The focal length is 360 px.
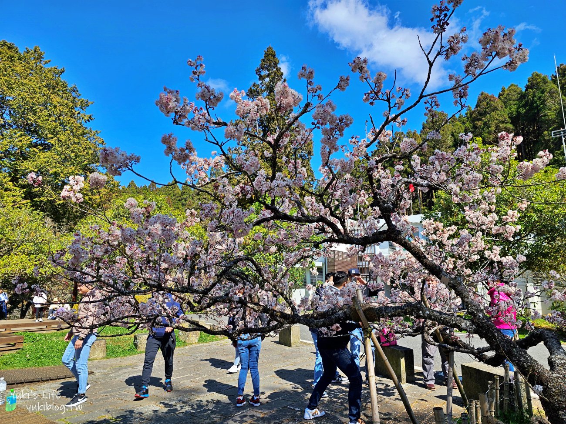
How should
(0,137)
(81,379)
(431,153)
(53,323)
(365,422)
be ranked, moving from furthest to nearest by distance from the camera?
1. (431,153)
2. (0,137)
3. (53,323)
4. (81,379)
5. (365,422)

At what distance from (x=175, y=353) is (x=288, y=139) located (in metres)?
8.19

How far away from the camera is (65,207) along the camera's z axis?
83.5 ft

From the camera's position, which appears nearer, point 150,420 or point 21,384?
point 150,420

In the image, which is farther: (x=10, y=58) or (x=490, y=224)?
(x=10, y=58)

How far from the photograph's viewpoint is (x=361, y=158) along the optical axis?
13.9 ft

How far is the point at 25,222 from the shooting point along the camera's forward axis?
16.6 meters

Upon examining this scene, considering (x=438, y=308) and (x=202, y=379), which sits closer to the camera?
(x=438, y=308)

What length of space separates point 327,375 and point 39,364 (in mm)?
7809

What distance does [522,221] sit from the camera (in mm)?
13406

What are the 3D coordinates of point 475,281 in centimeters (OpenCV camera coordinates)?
(291, 105, 546)

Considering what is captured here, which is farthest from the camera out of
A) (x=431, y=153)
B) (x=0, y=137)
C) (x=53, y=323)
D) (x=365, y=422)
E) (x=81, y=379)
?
(x=431, y=153)

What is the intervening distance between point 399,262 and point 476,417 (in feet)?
11.0

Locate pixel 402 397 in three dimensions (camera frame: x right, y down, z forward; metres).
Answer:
(1.05, 1.64, 3.18)

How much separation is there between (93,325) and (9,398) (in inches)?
125

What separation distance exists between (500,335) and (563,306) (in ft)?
29.3

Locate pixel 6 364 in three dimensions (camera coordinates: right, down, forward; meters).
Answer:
(-6.59, 3.64, 8.61)

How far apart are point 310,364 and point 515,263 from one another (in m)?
4.75

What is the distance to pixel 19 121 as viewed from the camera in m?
24.1

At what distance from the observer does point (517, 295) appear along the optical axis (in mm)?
5898

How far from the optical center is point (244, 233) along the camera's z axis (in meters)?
3.75

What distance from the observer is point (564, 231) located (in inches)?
495

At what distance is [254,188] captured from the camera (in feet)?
10.4
